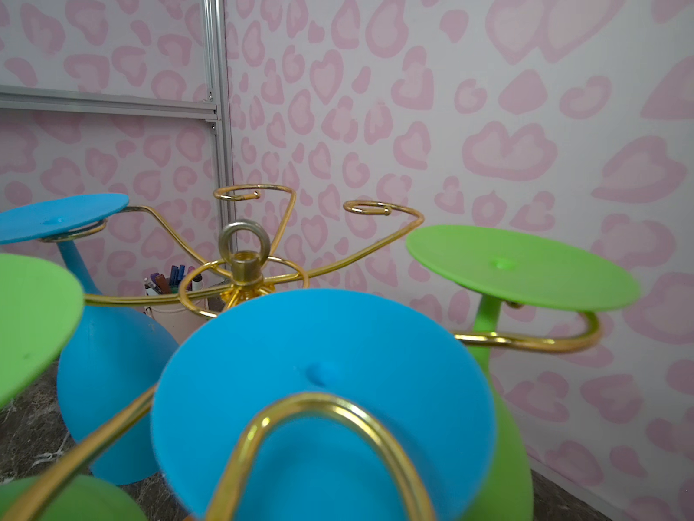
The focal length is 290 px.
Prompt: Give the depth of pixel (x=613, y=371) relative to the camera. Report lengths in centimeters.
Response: 37.7

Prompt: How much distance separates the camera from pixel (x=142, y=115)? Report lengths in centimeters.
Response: 55.1

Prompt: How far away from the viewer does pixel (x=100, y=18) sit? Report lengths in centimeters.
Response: 46.4

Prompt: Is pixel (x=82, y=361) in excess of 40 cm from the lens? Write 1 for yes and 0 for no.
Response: 0

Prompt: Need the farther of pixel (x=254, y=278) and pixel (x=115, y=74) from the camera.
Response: pixel (x=115, y=74)

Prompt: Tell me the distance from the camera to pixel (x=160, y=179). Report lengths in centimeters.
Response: 61.2

